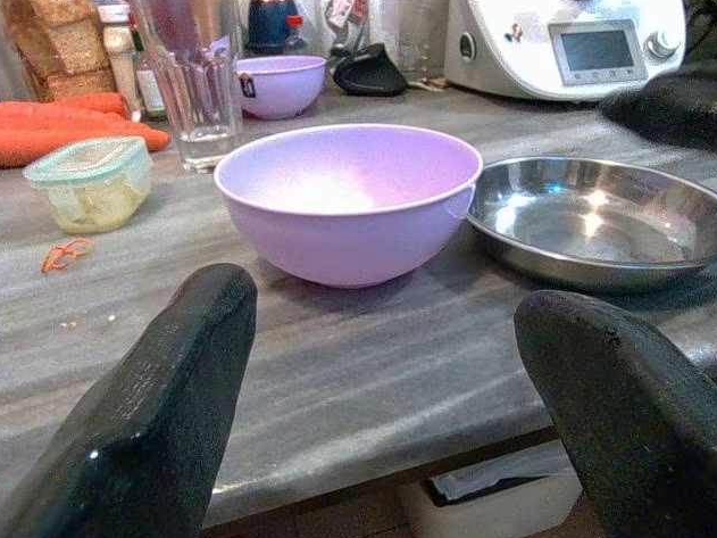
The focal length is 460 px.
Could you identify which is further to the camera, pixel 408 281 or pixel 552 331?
pixel 408 281

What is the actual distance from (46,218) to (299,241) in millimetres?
256

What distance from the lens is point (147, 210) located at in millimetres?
358

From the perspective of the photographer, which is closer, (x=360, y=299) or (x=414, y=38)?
(x=360, y=299)

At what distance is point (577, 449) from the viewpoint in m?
0.081

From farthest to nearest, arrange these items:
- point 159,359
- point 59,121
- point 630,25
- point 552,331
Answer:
point 630,25 → point 59,121 → point 552,331 → point 159,359

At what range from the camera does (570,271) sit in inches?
9.14

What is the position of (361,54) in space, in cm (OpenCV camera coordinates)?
(0.5, -31.8, 67.6)

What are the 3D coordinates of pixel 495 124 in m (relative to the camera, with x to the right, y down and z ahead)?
(0.160, -0.168, 0.531)

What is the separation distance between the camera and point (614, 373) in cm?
7.1

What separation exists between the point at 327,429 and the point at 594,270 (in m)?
0.152

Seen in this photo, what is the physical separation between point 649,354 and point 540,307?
2.8cm

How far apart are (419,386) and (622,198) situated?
218 millimetres

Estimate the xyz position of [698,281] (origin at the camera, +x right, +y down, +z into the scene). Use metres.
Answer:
(0.184, 0.007, 0.244)

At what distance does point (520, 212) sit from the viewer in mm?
301

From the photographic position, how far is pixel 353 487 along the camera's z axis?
0.172 meters

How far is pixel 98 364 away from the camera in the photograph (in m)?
0.211

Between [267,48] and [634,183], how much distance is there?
549mm

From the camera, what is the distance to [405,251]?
0.216 m

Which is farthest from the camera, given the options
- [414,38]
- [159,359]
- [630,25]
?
[414,38]

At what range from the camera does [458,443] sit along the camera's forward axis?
0.579ft

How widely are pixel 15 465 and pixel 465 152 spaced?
0.256 m

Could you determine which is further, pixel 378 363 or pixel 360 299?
pixel 360 299
